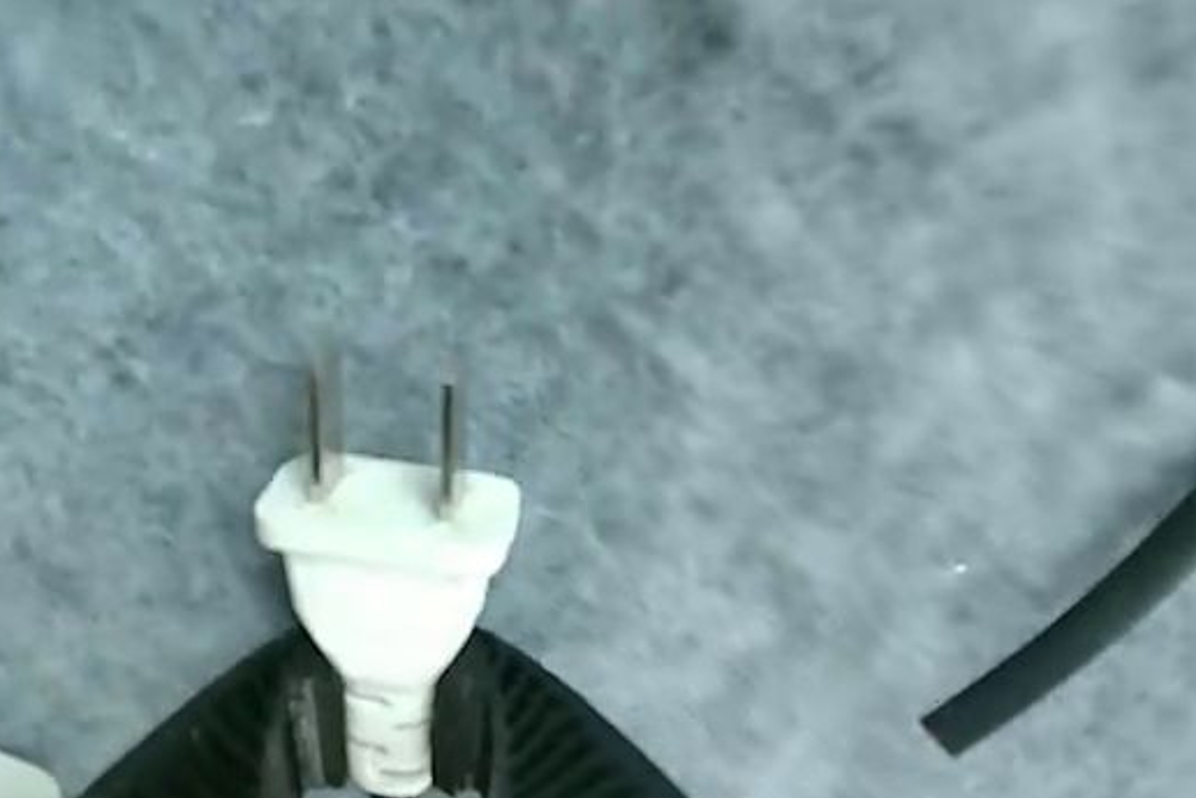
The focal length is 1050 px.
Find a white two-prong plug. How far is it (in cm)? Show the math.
Location: (394, 549)
Edge pixels: (259, 537), (480, 611)
Size in pixels = sqrt((480 - 259)^2 + (611 - 537)^2) = 233 px
Real size ≈ 2.4 cm
Distance from the camera = focal length * real size / size in pixels = 1050 * 2.4 / 233 = 10.8 cm
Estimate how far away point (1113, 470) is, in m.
0.117
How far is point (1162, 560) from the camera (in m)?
0.119
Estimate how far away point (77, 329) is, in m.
0.112
